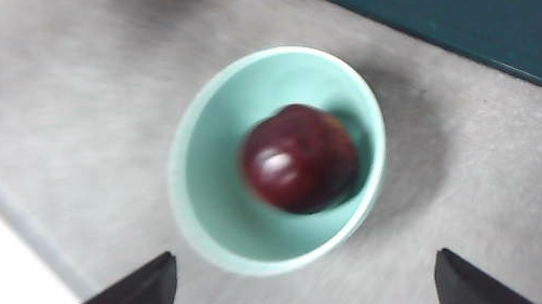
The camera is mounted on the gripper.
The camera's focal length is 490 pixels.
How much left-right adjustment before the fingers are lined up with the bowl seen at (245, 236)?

3 cm to the left

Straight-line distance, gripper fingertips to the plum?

approximately 12 cm

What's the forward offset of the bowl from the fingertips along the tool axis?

approximately 13 cm

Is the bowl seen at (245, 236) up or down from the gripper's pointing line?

down

